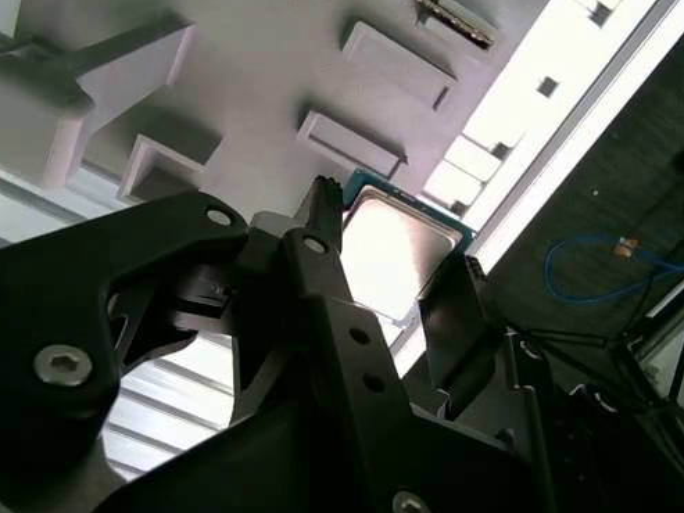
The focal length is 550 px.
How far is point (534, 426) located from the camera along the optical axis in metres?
0.090

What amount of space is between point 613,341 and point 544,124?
1126mm

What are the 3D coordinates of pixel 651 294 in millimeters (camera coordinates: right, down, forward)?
(772, 95, 1348)

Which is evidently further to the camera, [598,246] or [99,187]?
[598,246]

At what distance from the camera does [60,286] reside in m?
0.076

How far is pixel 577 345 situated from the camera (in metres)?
1.357

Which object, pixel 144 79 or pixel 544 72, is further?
pixel 544 72

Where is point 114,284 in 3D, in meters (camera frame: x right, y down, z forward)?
(-0.034, 0.004, 0.081)

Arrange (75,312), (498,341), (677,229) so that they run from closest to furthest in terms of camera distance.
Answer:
(75,312), (498,341), (677,229)

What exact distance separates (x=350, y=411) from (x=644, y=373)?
128.4 cm

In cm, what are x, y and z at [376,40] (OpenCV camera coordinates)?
(1.6, -10.1, 26.2)

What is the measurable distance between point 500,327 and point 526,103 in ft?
0.661

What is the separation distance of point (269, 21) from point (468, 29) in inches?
3.71

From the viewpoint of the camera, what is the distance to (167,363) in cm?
38.8

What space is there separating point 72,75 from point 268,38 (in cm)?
12.8

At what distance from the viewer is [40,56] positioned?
0.880 ft

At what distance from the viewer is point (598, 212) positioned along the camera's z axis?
1.254 m

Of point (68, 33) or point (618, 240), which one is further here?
point (618, 240)

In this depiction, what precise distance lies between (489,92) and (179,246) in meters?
0.236

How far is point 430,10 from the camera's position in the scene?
9.72 inches

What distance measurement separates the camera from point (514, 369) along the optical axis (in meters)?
0.108

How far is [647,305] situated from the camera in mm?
1360

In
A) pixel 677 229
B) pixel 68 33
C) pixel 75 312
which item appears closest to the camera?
pixel 75 312
